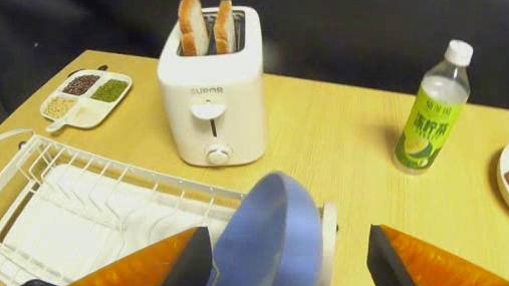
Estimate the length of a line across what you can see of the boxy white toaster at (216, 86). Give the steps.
Actual size ≈ 11.2 cm
Endpoints: (159, 89), (263, 84)
Size in the image = sqrt((263 - 159)^2 + (89 - 84)^2) = 104 px
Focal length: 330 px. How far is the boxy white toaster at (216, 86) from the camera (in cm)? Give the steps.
Distance from the camera = focal length * actual size / size in the image = 330 * 11.2 / 104 = 35.5 cm
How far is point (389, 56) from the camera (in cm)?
62.0
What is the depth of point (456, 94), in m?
0.343
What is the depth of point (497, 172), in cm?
40.9
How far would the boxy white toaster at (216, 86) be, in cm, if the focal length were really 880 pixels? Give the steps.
Distance from the camera = focal length * actual size / size in the image = 880 * 11.2 / 104 = 94.8 cm
